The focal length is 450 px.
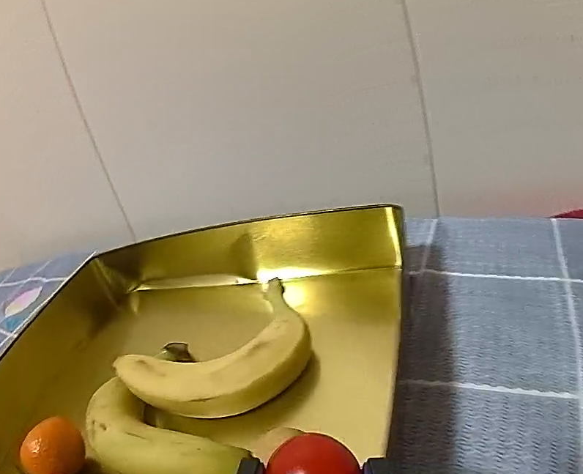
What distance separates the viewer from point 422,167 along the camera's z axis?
0.41 metres

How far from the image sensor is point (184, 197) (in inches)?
20.99

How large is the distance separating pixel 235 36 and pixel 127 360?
0.32m

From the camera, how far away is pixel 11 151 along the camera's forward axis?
0.60m

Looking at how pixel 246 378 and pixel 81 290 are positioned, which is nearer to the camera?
pixel 246 378

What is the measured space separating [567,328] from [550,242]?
0.10 meters

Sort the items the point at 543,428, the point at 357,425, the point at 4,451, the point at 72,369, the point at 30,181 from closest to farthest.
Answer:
the point at 543,428 < the point at 357,425 < the point at 4,451 < the point at 72,369 < the point at 30,181

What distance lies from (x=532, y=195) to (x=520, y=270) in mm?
124

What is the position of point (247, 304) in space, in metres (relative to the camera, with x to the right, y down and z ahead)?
(-0.033, 0.050, 0.335)

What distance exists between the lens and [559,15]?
29.1 cm

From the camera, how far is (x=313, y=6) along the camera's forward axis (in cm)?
37.1

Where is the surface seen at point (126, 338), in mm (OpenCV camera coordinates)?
(-134, 77, 341)

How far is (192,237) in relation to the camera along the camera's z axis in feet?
1.18

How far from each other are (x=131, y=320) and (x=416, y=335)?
23.7 cm

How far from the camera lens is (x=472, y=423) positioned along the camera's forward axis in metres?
0.19

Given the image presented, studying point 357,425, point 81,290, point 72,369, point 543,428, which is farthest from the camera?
point 81,290

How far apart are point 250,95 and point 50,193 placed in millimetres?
369

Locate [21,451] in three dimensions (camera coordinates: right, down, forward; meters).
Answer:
(-0.161, 0.113, 0.206)

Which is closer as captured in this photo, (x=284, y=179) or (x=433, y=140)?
(x=433, y=140)

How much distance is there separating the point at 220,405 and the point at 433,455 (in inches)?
4.49

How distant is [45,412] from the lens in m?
0.29

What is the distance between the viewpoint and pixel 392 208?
0.30 m

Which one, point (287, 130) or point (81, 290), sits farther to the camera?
point (287, 130)
